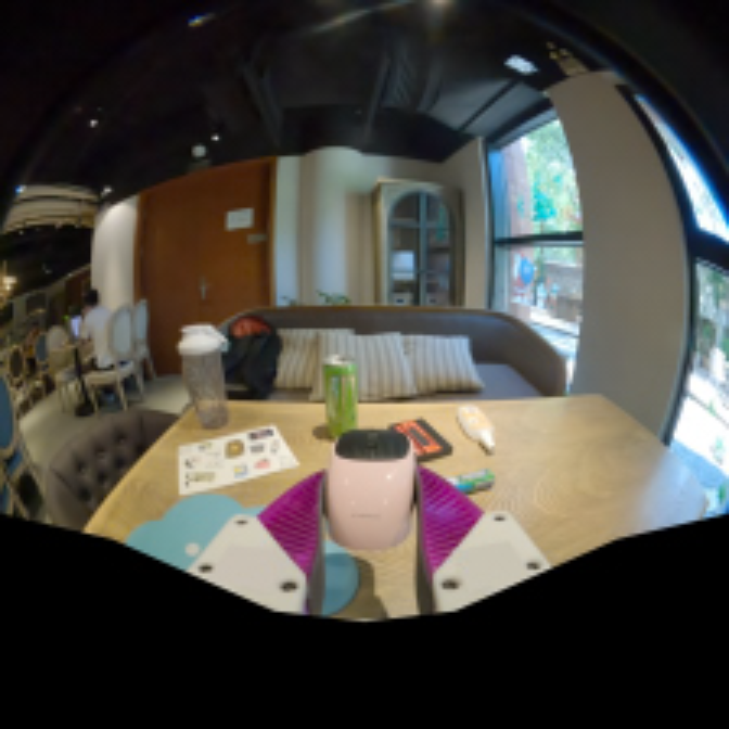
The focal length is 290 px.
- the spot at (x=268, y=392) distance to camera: 1.22 meters
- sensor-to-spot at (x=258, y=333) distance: 1.51 meters
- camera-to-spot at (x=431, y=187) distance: 2.32 meters
